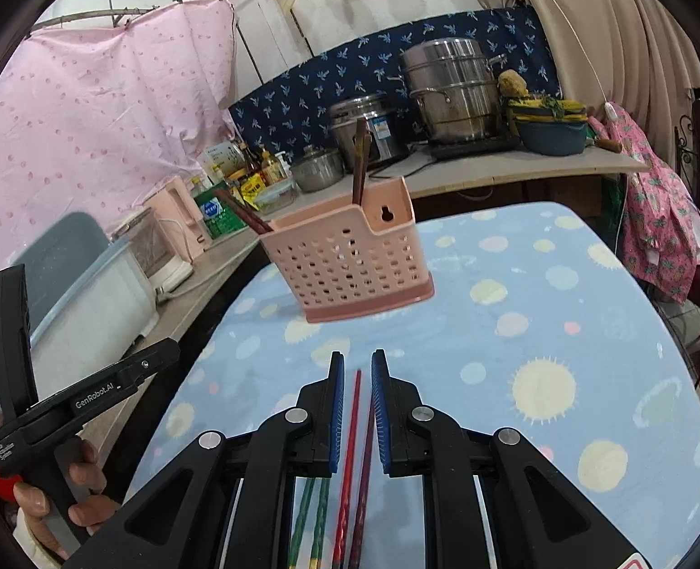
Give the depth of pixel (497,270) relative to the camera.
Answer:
about 13.4 in
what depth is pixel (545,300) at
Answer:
about 10.5 in
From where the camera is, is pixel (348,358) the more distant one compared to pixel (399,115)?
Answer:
no
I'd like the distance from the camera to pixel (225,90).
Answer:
about 39.7 in
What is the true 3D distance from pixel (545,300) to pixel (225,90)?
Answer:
about 57.4 in
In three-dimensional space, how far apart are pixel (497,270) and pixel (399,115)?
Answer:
about 38.5 in
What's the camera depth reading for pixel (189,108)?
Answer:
about 34.1 in
